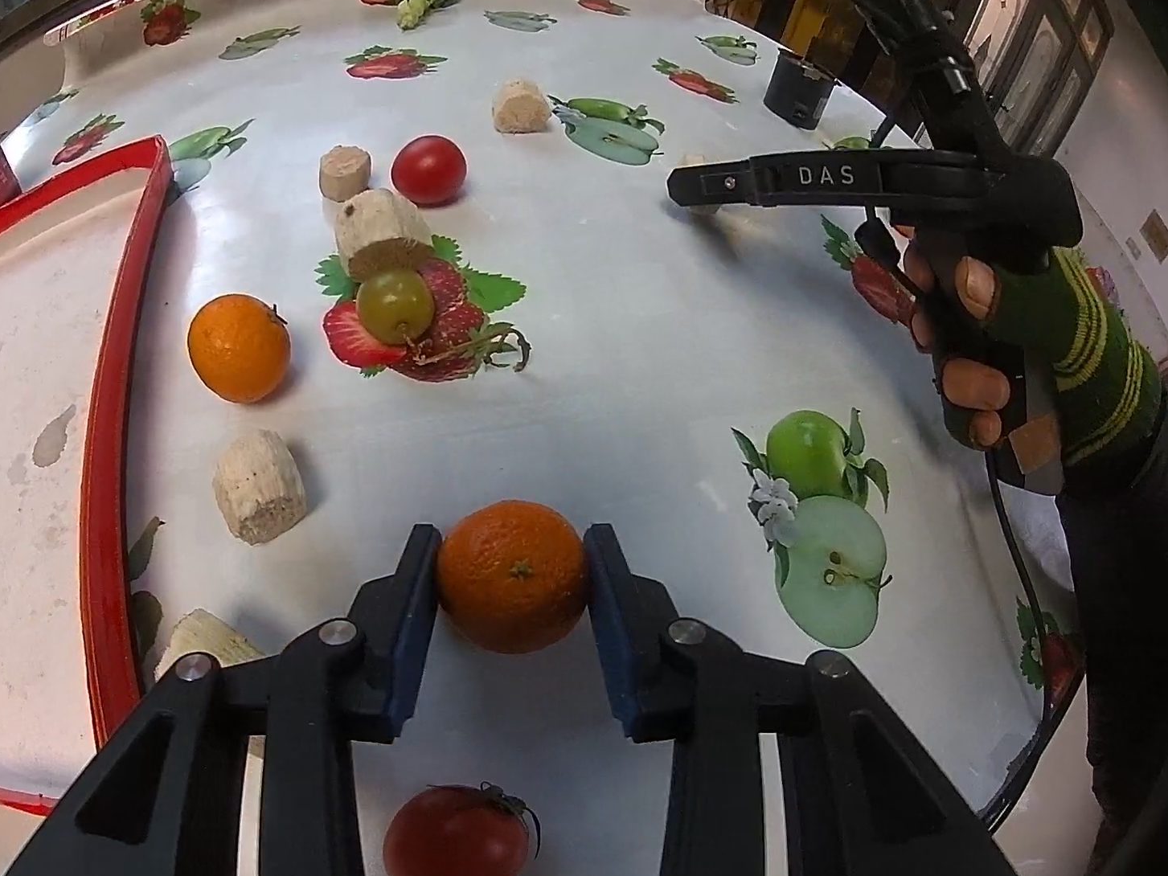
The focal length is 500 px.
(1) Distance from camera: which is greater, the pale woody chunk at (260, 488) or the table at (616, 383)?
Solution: table
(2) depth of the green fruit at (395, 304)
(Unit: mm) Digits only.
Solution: 152
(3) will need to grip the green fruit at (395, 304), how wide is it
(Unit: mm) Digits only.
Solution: 25
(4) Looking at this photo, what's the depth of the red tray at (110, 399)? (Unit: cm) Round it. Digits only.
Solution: 12
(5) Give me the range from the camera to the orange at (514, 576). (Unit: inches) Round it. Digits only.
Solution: 4
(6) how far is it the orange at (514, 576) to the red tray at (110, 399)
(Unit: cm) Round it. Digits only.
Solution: 14
